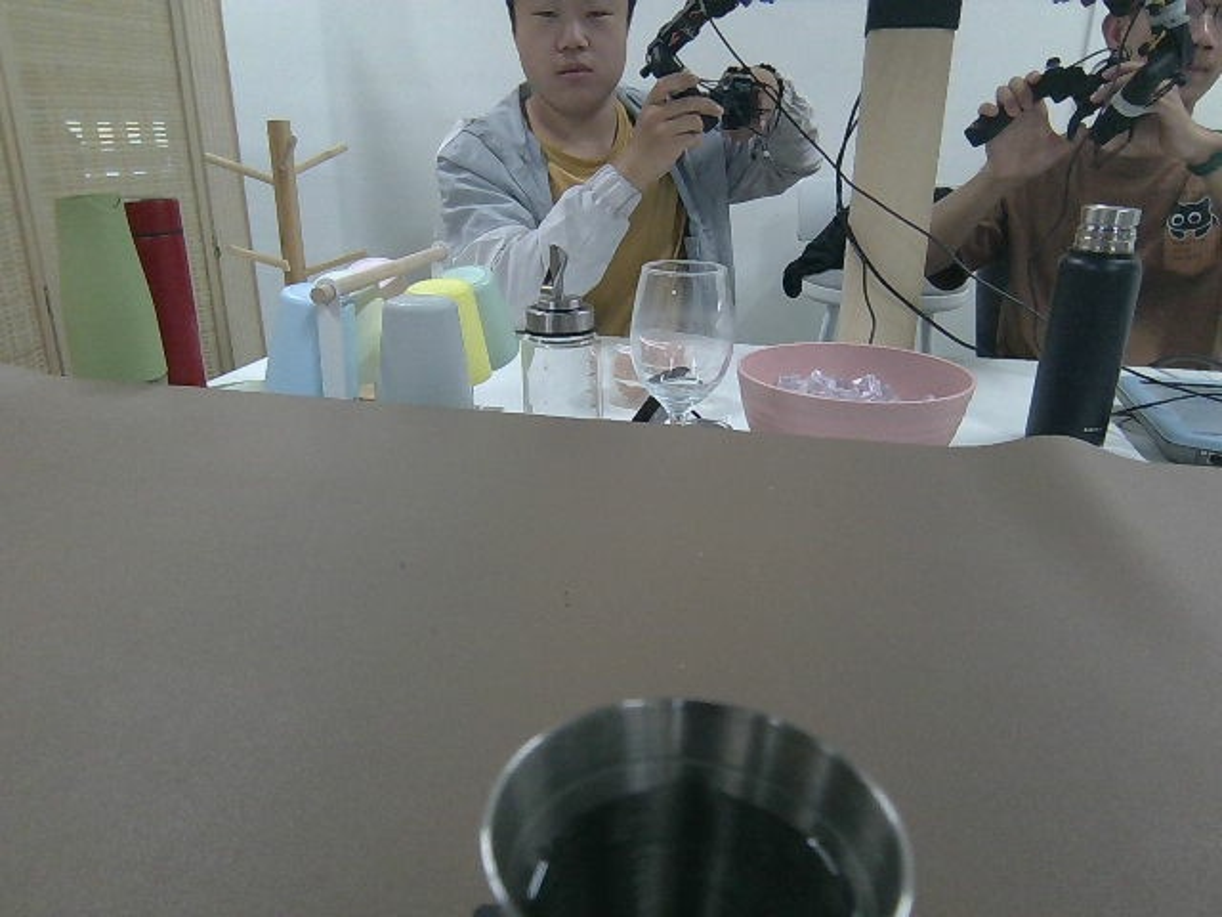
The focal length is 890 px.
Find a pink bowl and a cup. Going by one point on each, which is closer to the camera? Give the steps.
Pink bowl: pixel (940, 377), depth ≈ 77.9 cm
Cup: pixel (652, 807), depth ≈ 11.8 cm
Depths: 11.8 < 77.9
Closer to the camera: cup
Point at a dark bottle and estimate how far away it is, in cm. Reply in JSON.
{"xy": [1100, 268], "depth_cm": 78.3}
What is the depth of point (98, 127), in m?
1.501
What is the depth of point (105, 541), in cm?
42.2
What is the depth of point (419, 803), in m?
0.262
